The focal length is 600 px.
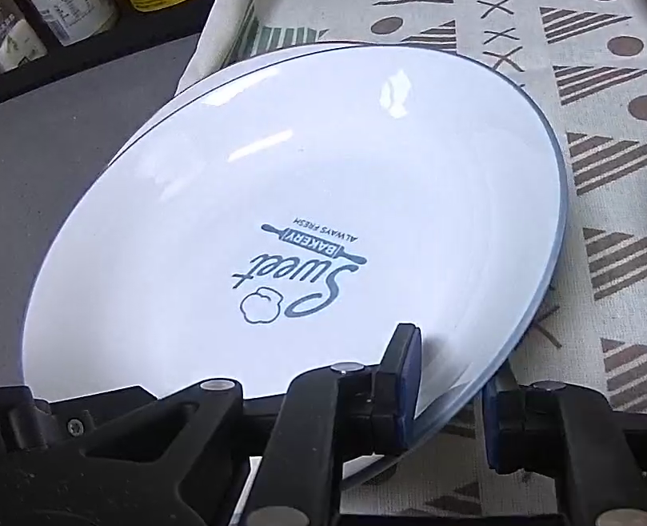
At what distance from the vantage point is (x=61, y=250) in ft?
0.718

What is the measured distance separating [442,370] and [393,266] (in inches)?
1.93

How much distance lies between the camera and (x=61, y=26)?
402mm

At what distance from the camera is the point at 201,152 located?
0.774 feet

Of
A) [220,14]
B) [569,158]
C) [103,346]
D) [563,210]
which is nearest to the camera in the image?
[563,210]

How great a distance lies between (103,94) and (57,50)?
7.5cm

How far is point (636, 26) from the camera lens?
252 millimetres

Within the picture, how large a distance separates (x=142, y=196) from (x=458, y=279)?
0.133m

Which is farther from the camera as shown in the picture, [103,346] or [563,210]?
[103,346]

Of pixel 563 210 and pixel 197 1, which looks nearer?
pixel 563 210

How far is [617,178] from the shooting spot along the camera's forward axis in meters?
0.219

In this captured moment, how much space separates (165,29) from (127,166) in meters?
0.194

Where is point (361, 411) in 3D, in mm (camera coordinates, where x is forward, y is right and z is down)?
(102, 6, 26)

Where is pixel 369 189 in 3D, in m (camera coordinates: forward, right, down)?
(0.208, 0.016, -0.026)

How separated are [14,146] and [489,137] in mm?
379

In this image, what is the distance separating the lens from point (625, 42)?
250 mm

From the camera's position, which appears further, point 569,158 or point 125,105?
point 125,105

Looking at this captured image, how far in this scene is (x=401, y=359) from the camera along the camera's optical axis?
123 mm

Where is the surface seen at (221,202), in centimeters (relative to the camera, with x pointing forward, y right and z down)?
(23.1, -4.1, -2.3)

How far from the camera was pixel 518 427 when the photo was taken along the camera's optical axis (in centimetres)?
9.2

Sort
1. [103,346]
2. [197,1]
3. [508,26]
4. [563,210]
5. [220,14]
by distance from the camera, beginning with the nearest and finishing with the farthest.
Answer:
[563,210], [103,346], [508,26], [220,14], [197,1]

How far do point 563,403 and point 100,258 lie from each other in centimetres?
18.6

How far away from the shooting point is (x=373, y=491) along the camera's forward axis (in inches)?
7.74
